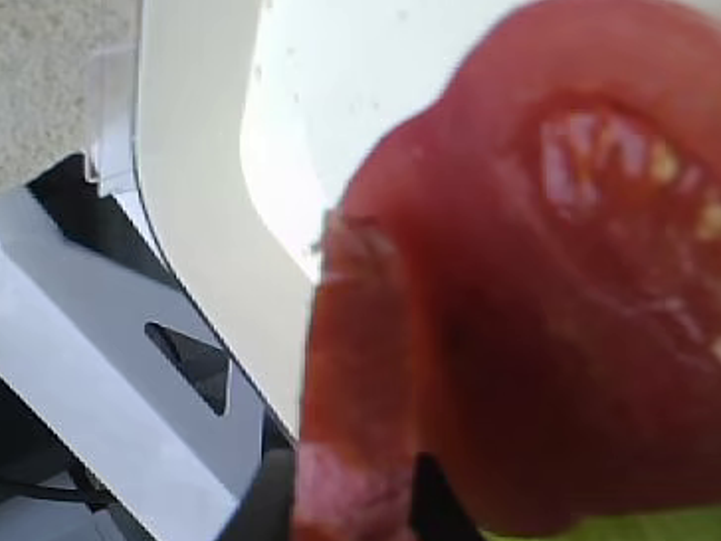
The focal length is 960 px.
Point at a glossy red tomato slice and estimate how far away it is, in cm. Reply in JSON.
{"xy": [662, 288], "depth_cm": 10.5}
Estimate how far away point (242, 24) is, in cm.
21.2
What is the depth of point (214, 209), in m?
0.239
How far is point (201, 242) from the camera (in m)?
0.236
